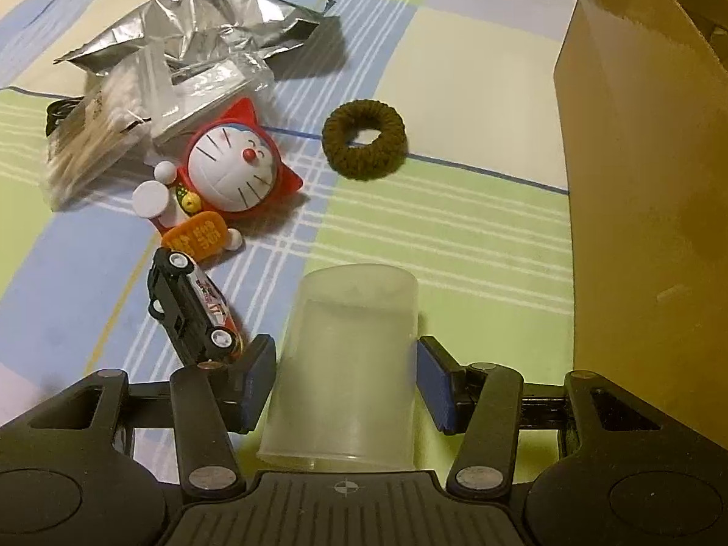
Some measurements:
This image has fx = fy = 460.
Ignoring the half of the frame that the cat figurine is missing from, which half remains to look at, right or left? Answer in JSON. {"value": "left"}
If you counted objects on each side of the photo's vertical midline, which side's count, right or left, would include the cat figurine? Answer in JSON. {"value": "left"}
